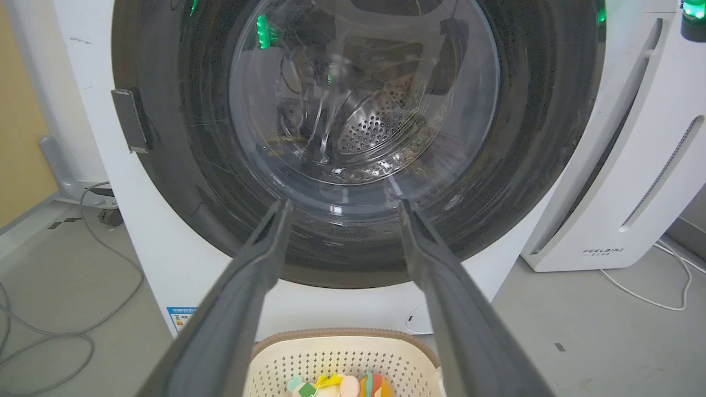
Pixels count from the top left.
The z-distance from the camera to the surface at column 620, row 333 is 62.0 cm.
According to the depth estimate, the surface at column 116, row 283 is 63.2 cm from the camera.
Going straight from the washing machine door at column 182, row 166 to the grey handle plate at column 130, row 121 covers 6.2 cm.
